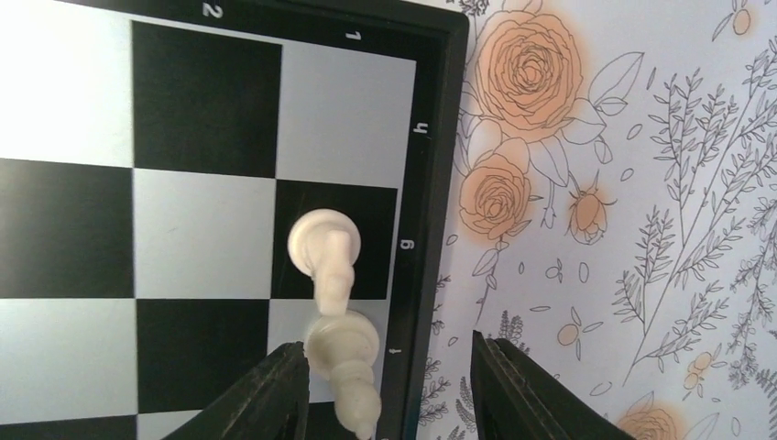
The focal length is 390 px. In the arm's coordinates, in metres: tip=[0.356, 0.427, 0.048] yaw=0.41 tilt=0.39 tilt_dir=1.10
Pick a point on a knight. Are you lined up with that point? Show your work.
Knight: pixel (323, 244)
Going straight down, the gripper lands at: (381, 334)
Gap right in the picture ≈ -0.016 m
Gap up in the picture ≈ 0.032 m
Picture right, in the arm's axes = (cos(yaw), sin(yaw)) = (cos(0.41), sin(0.41)) = (0.917, 0.399)
Picture up, in the arm's axes = (-sin(yaw), cos(yaw)) = (-0.399, 0.917)
Move = gap right × picture right + gap up × picture up = -0.016 × (0.917, 0.399) + 0.032 × (-0.399, 0.917) = (-0.027, 0.023) m
New position = tip + move = (0.356, 0.427) + (-0.027, 0.023) = (0.329, 0.450) m
Length of the move = √((-0.027)² + 0.023²) = 0.035 m
Lined up (within 0.02 m)? 0.035 ≥ 0.02, so no
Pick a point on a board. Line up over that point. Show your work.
Board: pixel (431, 183)
Going straight down, the gripper lands at: (381, 334)
Gap right in the picture ≈ 0.016 m
Gap up in the picture ≈ 0.041 m
Picture right, in the arm's axes = (cos(yaw), sin(yaw)) = (cos(0.41), sin(0.41)) = (0.917, 0.399)
Picture up, in the arm's axes = (-sin(yaw), cos(yaw)) = (-0.399, 0.917)
Move = gap right × picture right + gap up × picture up = 0.016 × (0.917, 0.399) + 0.041 × (-0.399, 0.917) = (-0.002, 0.044) m
New position = tip + move = (0.356, 0.427) + (-0.002, 0.044) = (0.354, 0.471) m
Length of the move = √((-0.002)² + 0.044²) = 0.044 m
Lined up to begin with (within 0.02 m)? 0.044 ≥ 0.02, so no
